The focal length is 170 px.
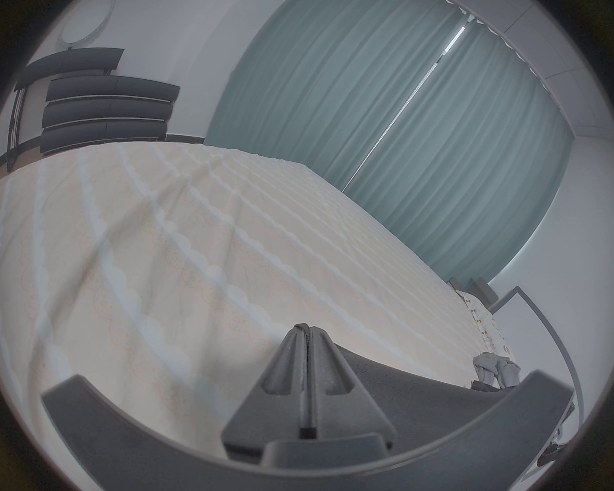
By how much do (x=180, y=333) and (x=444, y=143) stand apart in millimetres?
1609

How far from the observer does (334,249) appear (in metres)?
0.336

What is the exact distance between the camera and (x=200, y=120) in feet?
4.566

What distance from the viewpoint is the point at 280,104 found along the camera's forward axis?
1172 millimetres

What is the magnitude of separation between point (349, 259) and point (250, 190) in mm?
255

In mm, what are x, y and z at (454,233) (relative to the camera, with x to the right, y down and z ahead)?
(1243, -104, 1095)

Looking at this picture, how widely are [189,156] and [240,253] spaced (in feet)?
0.980

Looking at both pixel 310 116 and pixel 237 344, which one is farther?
pixel 310 116

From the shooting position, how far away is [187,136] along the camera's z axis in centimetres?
143.8

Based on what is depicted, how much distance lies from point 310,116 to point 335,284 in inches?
56.45

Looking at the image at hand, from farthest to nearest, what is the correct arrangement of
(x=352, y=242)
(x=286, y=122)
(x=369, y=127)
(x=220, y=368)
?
(x=286, y=122)
(x=369, y=127)
(x=352, y=242)
(x=220, y=368)

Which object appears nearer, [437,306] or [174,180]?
[174,180]

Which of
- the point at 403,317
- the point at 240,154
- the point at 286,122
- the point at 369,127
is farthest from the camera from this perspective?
the point at 286,122

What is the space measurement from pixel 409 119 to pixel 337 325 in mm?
1459

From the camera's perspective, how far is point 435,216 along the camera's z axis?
3.641ft

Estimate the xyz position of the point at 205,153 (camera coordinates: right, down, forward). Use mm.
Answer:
(-257, -236, 350)

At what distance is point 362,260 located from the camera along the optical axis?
379 mm

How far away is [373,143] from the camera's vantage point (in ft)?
3.537

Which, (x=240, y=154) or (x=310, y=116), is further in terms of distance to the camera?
(x=310, y=116)

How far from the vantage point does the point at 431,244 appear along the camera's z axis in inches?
47.04

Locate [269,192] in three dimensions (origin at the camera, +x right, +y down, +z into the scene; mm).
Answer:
(-86, -126, 377)

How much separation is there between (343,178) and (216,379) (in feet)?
4.492

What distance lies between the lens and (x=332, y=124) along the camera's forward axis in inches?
44.19
